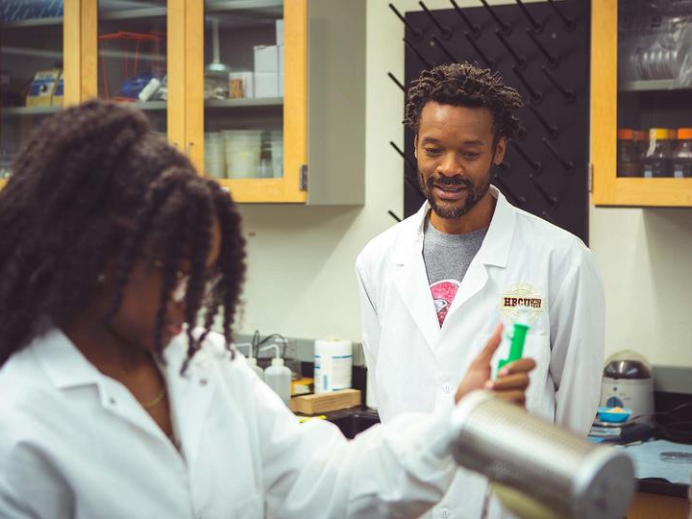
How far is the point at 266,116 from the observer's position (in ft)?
10.4

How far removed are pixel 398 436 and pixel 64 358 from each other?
0.46 metres

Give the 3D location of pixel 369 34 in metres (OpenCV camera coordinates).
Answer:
(0.08, -0.72, 3.35)

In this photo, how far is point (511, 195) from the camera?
9.91 ft

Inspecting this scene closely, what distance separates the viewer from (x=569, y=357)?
2.29 meters

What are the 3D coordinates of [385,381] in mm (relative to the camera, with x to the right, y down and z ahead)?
(91, 279, 2394)

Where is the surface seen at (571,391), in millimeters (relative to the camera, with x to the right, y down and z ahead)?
(494, 290, 2303)

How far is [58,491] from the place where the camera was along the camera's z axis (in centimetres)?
127

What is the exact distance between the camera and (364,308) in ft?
8.54

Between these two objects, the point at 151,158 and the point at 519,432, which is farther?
the point at 151,158

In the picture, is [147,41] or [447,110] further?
[147,41]

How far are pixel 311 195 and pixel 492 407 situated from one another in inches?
78.4

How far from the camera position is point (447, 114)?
2.32 m

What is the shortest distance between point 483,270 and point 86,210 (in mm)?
1245

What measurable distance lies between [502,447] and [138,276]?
487 mm

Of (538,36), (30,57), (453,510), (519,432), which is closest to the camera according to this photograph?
(519,432)

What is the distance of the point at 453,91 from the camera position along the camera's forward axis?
2.33 metres

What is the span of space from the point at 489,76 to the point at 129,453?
4.63ft

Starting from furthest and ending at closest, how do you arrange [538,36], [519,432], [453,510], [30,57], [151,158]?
[30,57]
[538,36]
[453,510]
[151,158]
[519,432]

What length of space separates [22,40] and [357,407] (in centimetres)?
171

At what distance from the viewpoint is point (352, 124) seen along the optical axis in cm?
331

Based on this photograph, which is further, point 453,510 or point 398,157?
point 398,157

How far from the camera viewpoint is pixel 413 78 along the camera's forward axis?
3204mm
